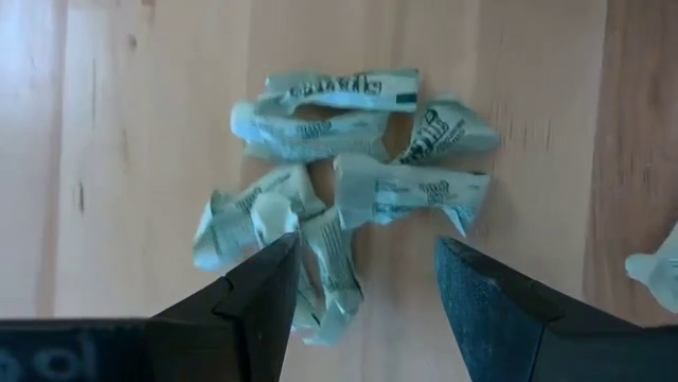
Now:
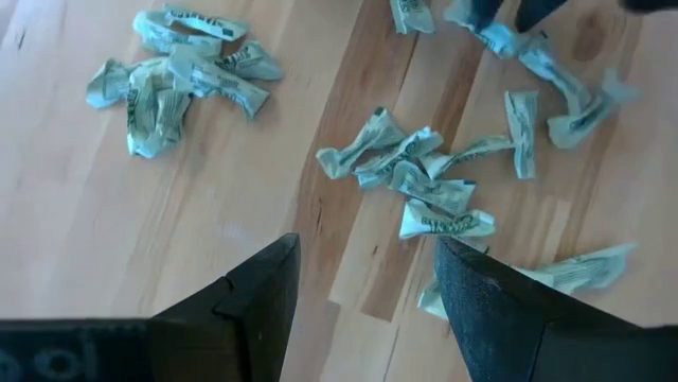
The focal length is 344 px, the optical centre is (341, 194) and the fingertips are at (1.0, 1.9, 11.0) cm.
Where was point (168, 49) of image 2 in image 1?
[300, 153]
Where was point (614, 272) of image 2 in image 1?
out of view
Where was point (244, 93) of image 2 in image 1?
[462, 200]
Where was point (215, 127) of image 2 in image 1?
[407, 258]
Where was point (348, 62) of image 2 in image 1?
[613, 84]
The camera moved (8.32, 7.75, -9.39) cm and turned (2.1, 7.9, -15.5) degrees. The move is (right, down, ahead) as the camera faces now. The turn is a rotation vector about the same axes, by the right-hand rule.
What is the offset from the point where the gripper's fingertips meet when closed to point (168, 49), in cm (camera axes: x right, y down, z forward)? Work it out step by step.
In image 1: (300, 153)
Lens distortion: small
Corrected for the turn = (300, 153) rotated by (-2.1, -7.9, 15.5) degrees = (263, 149)
Disparity in y = 149 - 49 = 100 px
Pixels from centre = 149 - 194 = -45 px
Depth = (focal length · move down - pixels from centre · move ahead) / disparity = (344 · 7.75 - (-45) · (-9.39)) / 100 = (2666 - 422.55) / 100 = 2243.45 / 100 = 22.4 cm
Right of the camera = (x - centre x) · depth / focal length = (168 - 341) · 22.4 / 344 = -11.3 cm
Down from the camera = (y - centre y) · depth / focal length = (49 - 194) · 22.4 / 344 = -9.4 cm
From the fingertips = (right, down, depth) - fingertips = (-11.3, -9.4, 22.4) - (1.0, 1.9, 11.0) = (-12.3, -11.3, 11.4) cm
Between the fingers? no
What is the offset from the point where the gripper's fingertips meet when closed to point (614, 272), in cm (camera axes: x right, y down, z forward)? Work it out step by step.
In image 1: out of view, so can't triangulate
Depth by eye ≈ 21.9 cm
Right of the camera ≈ 17.7 cm
Down from the camera ≈ 5.0 cm
From the fingertips = (right, down, depth) - fingertips = (17.7, 5.0, 21.9) - (1.0, 1.9, 11.0) = (16.7, 3.1, 10.9) cm
Between the fingers? no
